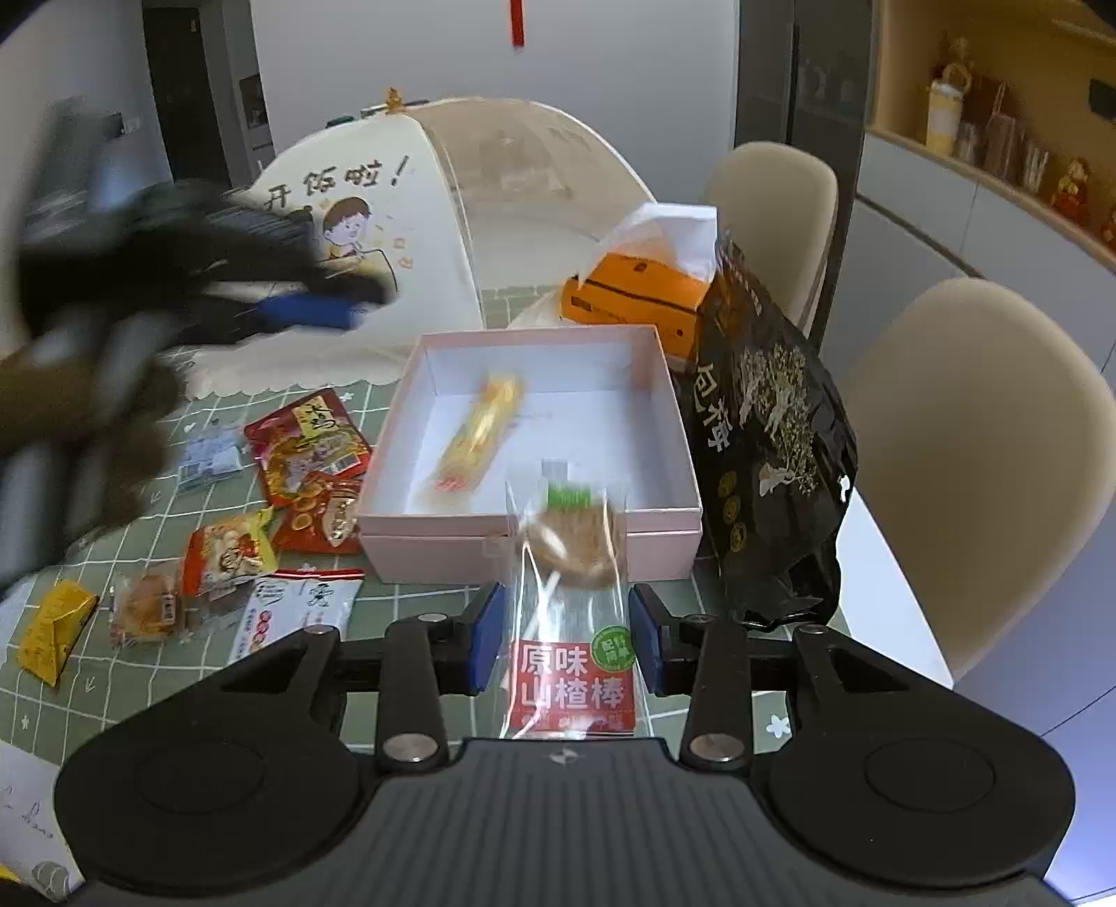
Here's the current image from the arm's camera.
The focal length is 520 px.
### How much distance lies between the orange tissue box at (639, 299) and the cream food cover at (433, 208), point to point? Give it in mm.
Around 218 mm.

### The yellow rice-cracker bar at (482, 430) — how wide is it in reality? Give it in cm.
Around 3.5 cm across.

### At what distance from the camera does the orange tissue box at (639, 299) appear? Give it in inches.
Maybe 17.3 in.

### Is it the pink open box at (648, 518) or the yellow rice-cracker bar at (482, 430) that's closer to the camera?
The pink open box is nearer the lens.

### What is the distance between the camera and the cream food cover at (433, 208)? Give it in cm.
It's 44.5 cm away.

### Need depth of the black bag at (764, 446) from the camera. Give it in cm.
About 27.0 cm.

